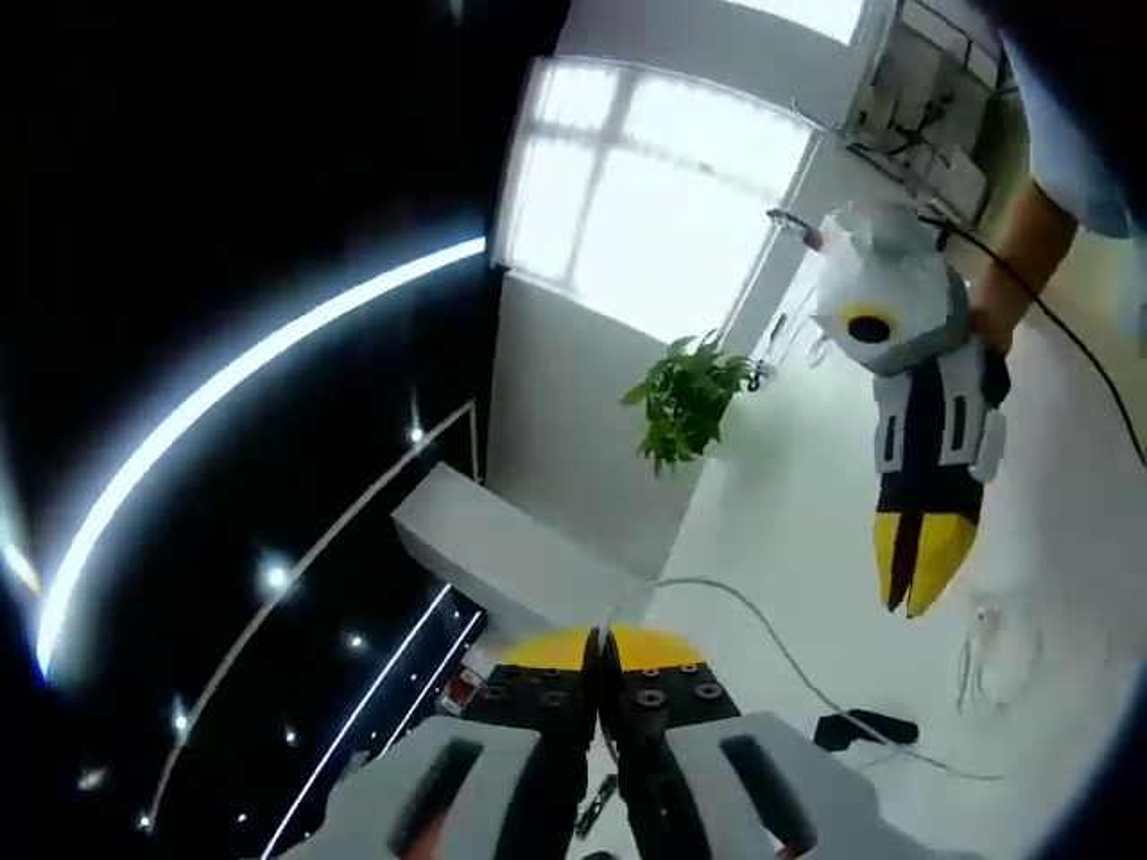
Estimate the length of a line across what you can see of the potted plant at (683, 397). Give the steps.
True size ≈ 23.5 cm
Opposite edges: (651, 368), (720, 431)
Size in pixels = sqrt((720 - 651)^2 + (431 - 368)^2) = 93 px
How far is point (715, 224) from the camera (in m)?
1.859
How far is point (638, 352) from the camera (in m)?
2.589
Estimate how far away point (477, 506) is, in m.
2.955
